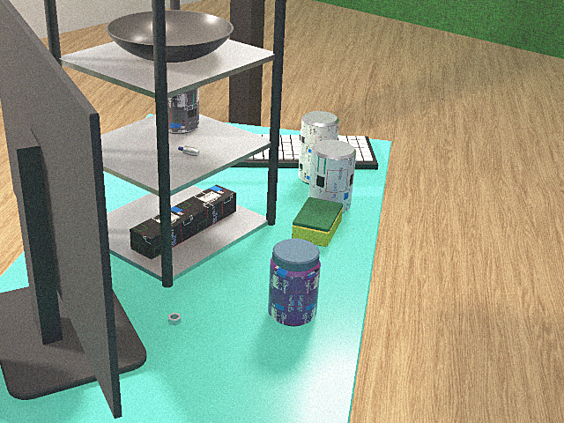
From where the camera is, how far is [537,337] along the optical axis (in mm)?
2105

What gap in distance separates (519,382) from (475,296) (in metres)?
0.366

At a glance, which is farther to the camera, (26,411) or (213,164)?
(213,164)

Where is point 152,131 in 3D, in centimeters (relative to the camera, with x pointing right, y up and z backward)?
(-20.5, 12.6, -119.8)

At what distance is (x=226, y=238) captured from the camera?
3.925 feet

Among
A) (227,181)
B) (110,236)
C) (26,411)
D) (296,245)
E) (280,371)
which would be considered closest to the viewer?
(26,411)

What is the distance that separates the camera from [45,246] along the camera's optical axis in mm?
886

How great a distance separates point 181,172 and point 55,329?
0.281m

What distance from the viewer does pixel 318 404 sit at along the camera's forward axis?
89.6 centimetres

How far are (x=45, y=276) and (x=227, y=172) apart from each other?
0.565m

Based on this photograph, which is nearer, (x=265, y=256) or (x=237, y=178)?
(x=265, y=256)

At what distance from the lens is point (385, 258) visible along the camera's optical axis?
7.929 ft

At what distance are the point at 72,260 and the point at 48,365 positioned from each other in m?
0.199

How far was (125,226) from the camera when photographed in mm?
1212

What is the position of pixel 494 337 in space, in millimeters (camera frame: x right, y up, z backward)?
(578, -344, -2093)

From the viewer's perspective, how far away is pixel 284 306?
3.288 feet

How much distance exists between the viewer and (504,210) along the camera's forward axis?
273.4 centimetres
